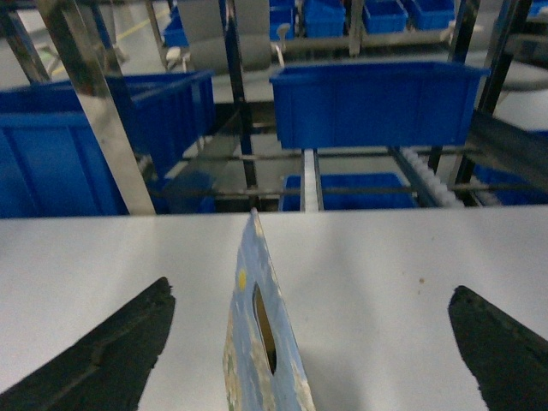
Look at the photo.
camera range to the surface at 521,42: 85.3 cm
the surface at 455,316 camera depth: 9.9 cm
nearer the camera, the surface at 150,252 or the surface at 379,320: the surface at 379,320
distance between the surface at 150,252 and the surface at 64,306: 10.0 cm
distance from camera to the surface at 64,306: 35.5 cm
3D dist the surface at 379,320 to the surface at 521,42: 90.8 cm
